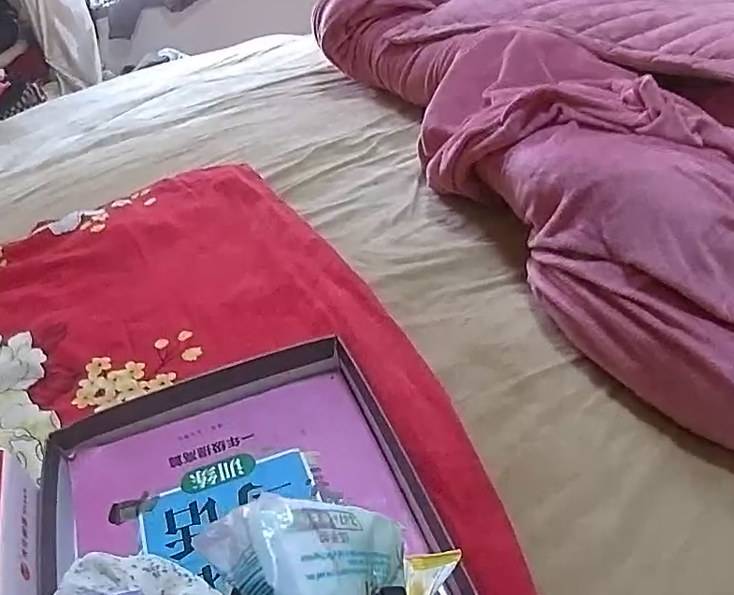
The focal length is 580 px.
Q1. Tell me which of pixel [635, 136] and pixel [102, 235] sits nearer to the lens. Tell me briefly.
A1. Pixel [635, 136] sits closer.

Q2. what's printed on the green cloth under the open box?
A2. The cloth under the box is red, not green, and it has a floral print.

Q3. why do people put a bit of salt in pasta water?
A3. to season the pasta

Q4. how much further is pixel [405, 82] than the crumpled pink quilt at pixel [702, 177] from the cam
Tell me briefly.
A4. It's 49.3 centimeters farther away.

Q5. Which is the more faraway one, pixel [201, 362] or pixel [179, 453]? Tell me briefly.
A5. Pixel [201, 362] is the more distant one.

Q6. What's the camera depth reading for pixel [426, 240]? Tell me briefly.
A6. The camera is 58.6 centimeters from pixel [426, 240].

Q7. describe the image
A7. A bed with a beige sheet has a bunched-up pink quilt on the right and a red floral cloth on the left, with a dark-rimmed open box on it holding a purple book with Chinese text and some plastic packages.

